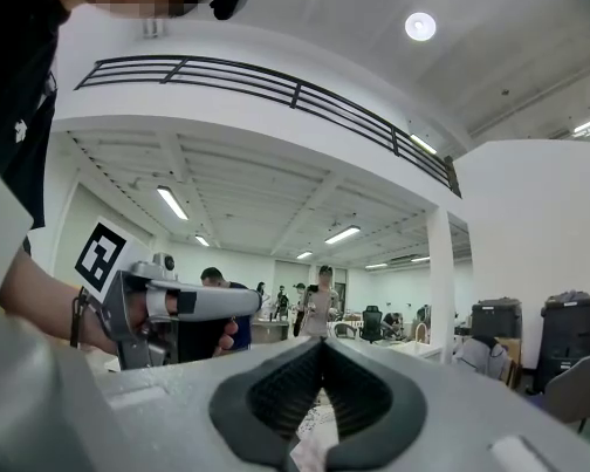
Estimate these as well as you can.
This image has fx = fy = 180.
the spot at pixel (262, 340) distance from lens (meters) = 3.394
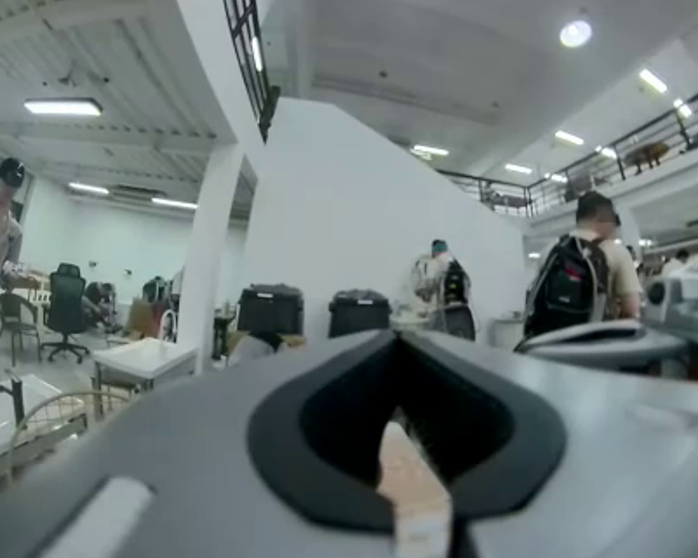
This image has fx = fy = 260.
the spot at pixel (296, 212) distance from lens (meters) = 3.177
